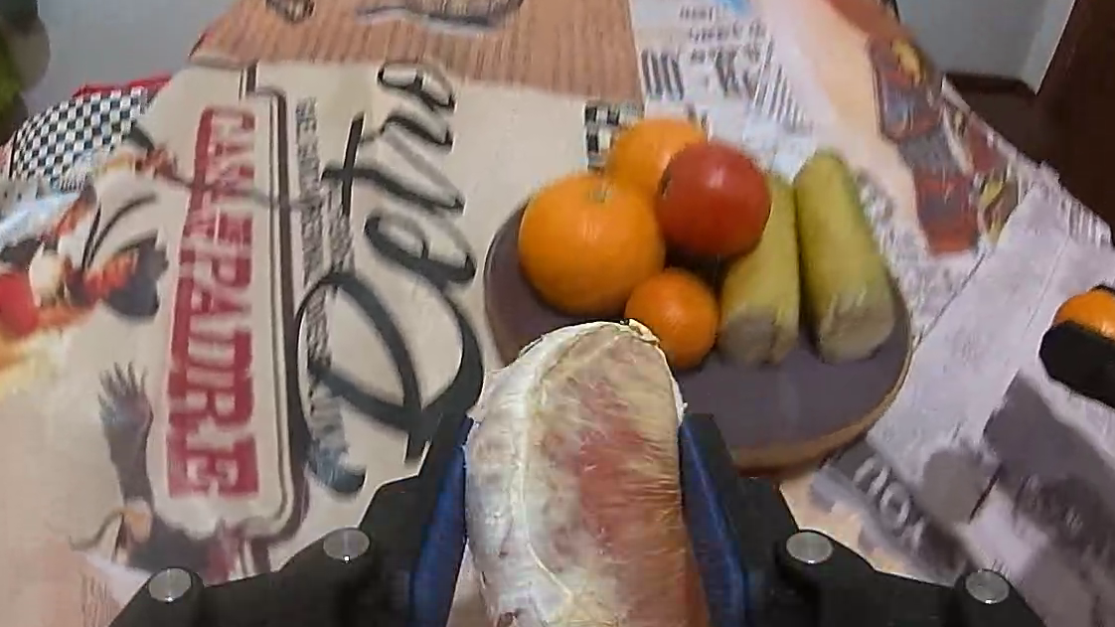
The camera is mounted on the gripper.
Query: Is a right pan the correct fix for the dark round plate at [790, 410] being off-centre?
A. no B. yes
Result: B. yes
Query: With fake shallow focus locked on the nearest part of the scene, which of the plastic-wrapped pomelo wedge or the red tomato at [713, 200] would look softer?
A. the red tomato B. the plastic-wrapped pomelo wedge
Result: A. the red tomato
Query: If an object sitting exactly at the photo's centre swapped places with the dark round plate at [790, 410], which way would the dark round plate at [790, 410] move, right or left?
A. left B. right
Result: A. left
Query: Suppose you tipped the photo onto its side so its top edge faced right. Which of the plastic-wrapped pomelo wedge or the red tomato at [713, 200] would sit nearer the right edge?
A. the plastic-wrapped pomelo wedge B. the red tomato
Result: B. the red tomato
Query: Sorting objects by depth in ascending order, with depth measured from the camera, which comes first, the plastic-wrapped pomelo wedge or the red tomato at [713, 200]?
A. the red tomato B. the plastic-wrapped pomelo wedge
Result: B. the plastic-wrapped pomelo wedge
